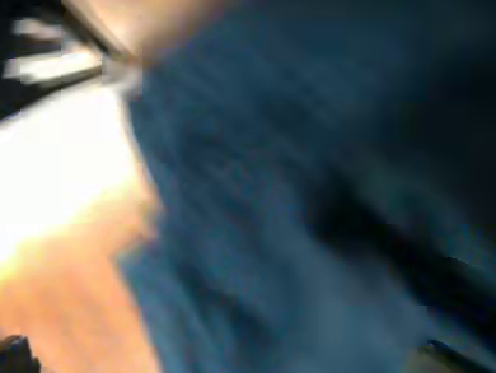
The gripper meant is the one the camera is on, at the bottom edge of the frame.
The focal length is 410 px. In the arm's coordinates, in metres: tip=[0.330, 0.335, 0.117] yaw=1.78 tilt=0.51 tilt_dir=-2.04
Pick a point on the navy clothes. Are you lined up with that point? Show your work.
Navy clothes: pixel (351, 209)
Spot straight below the gripper: (318, 254)
Offset right in the picture ≈ 0.015 m
Offset up in the picture ≈ 0.023 m
Picture right, in the arm's axes = (cos(yaw), sin(yaw)) = (cos(1.78), sin(1.78)) = (-0.208, 0.978)
Picture up, in the arm's axes = (-sin(yaw), cos(yaw)) = (-0.978, -0.208)
Move = offset right × picture right + offset up × picture up = 0.015 × (-0.208, 0.978) + 0.023 × (-0.978, -0.208) = (-0.026, 0.010) m
Goal = tip + move = (0.330, 0.335) + (-0.026, 0.010) = (0.304, 0.345) m
Length of the move = √((-0.026)² + 0.010²) = 0.028 m
Lined up (within 0.02 m)? 0.028 ≥ 0.02, so no
